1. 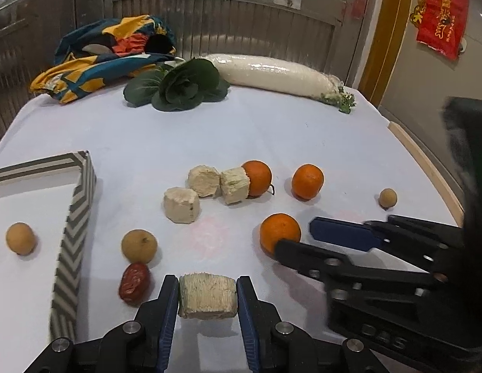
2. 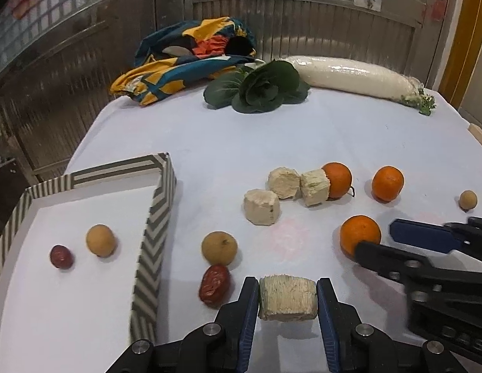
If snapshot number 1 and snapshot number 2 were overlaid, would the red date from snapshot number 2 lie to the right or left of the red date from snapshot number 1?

right

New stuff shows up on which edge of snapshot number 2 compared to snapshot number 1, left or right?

left

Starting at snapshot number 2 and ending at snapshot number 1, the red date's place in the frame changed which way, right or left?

left

